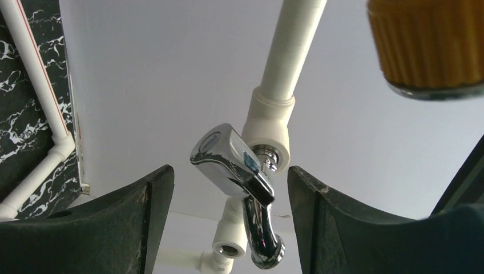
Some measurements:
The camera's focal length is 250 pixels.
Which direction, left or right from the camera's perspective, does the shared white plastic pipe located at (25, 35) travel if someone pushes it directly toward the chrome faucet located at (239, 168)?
Right
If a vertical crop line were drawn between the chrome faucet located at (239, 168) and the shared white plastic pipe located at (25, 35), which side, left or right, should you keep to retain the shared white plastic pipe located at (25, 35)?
Left
